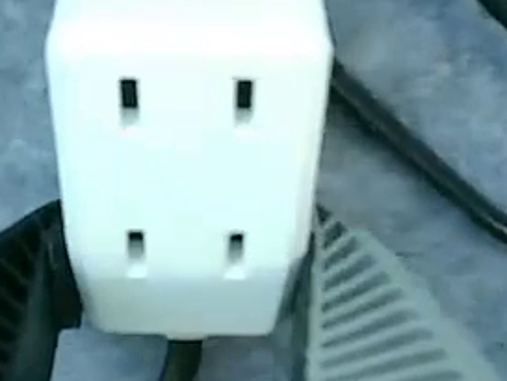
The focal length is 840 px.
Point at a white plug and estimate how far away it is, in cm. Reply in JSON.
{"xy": [190, 54], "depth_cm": 8.9}
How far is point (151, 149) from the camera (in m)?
0.10
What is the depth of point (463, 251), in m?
0.13
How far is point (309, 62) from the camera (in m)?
0.09
